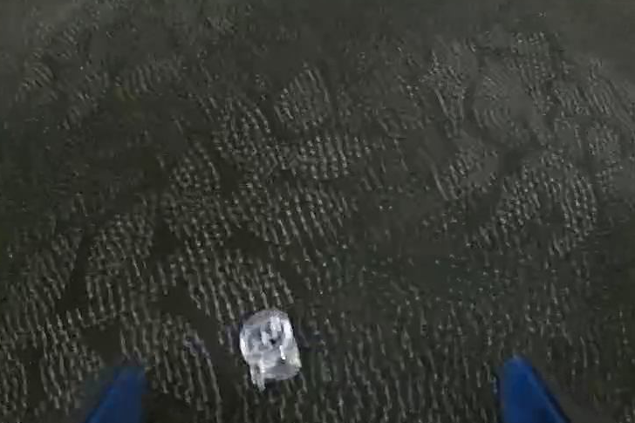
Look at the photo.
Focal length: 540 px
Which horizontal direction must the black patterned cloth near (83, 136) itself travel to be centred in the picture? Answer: right
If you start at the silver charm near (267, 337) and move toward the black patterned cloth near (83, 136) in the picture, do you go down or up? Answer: up
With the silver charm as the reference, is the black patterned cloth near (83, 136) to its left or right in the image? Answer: left
